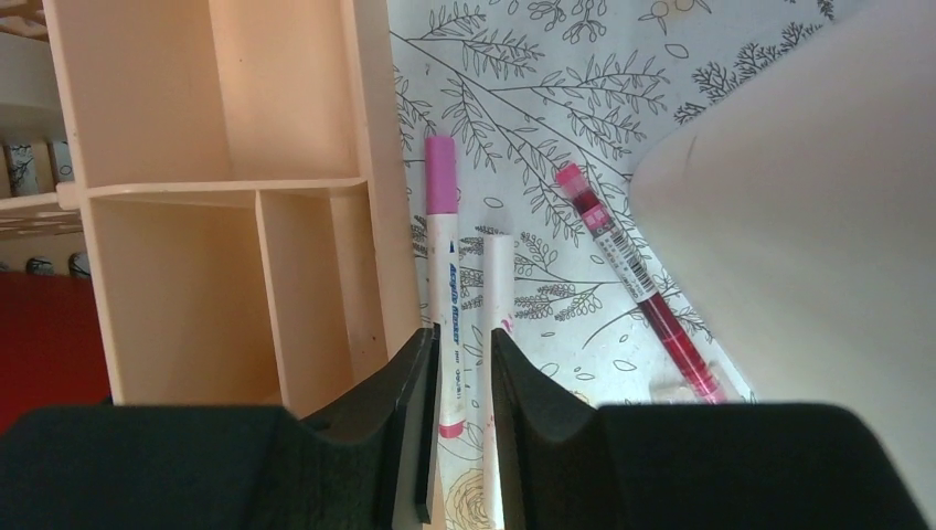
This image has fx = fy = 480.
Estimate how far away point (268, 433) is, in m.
0.036
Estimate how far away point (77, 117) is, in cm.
13.1
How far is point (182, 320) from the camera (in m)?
0.158
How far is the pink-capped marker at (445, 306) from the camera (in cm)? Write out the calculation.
True size ≈ 12.2 cm
Opposite edges: (439, 136), (450, 437)
Size in pixels = √((450 - 439)² + (437 - 136)²) = 301 px
Depth = focal length × true size / size in pixels = 480 × 12.2 / 301 = 19.5 cm
